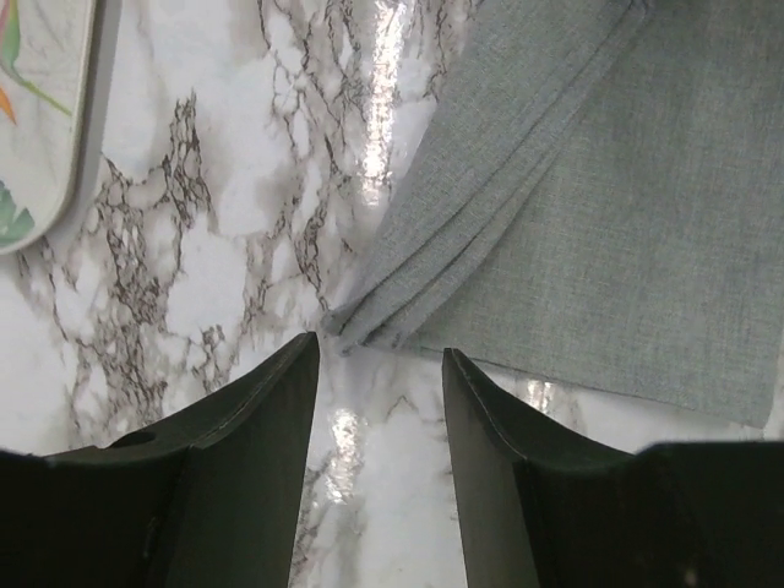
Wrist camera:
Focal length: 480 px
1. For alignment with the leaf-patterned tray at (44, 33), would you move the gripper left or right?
left
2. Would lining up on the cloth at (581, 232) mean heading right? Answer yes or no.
yes
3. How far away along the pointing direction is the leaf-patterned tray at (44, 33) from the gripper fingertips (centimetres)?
~18.2 centimetres
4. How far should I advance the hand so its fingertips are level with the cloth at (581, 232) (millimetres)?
~103 millimetres
